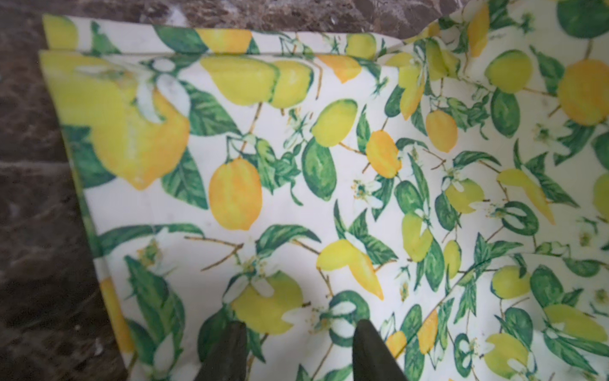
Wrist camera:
Depth estimate for the spot at pixel (304, 12), please. In mm, please. A rough figure will do. Use a full sentence.
Looking through the camera, the spot at pixel (304, 12) is about 143 mm away.
How long would a straight line from the spot at pixel (212, 292) to the spot at pixel (238, 210) be (mm)? A rough figure will do. Use a full sentence.
The straight-line distance between the spot at pixel (212, 292) and the spot at pixel (238, 210) is 25 mm.
Calculate the distance from the spot at pixel (111, 171) to the spot at pixel (590, 379). In mm, please. A rough figure will do. Use a full sentence.
Measured in 3D, the distance from the spot at pixel (111, 171) to the spot at pixel (590, 379) is 214 mm.
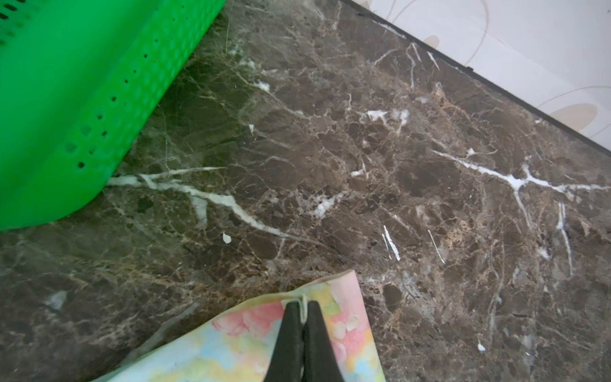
Depth estimate for the spot at pixel (265, 72), please. In mm, please. A rough figure will do. Use a full sentence.
Looking through the camera, the spot at pixel (265, 72) is about 166 mm away.
How long would a straight line from the spot at pixel (406, 353) to the spot at pixel (344, 324) be (mm)? A rough figure will do. Use a full sentence.
The straight-line distance between the spot at pixel (406, 353) and the spot at pixel (344, 324) is 54 mm.
Calculate the distance from the spot at pixel (559, 44) to the spot at pixel (327, 270). In mm, please. A rough figure will do. Use a full sentence.
Measured in 3D, the distance from the spot at pixel (559, 44) to the spot at pixel (327, 270) is 329 mm.
